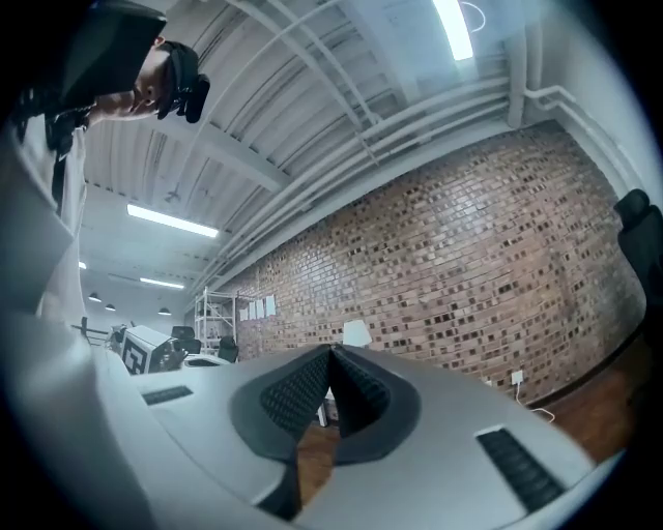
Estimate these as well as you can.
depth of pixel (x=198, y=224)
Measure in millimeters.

1511 millimeters

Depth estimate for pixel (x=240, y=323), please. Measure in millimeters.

2501 millimeters

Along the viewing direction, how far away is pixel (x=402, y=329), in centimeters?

110.5 centimeters

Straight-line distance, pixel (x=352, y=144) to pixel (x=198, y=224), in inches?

75.3 inches

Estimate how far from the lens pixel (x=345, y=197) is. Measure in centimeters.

169.1 centimeters

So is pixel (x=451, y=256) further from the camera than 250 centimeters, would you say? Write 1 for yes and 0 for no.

0

